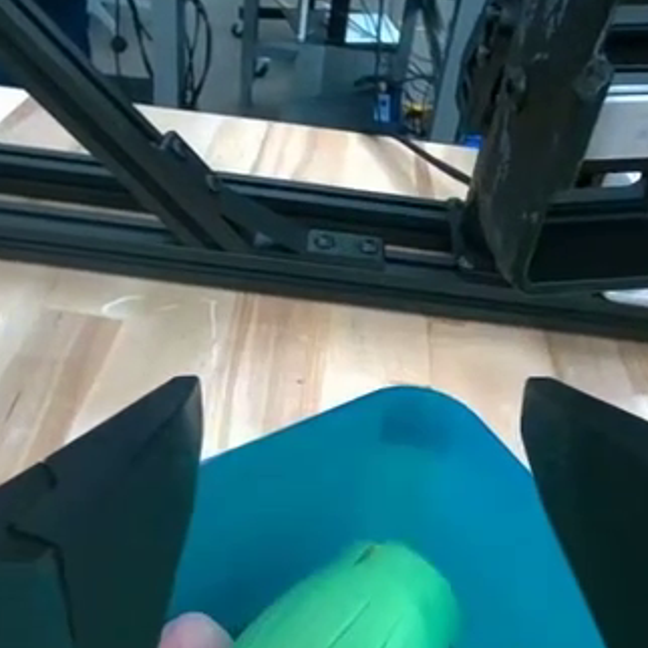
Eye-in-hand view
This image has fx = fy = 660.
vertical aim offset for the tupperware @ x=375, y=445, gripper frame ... 4.7 cm down.
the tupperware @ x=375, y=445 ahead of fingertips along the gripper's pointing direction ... 5.7 cm.
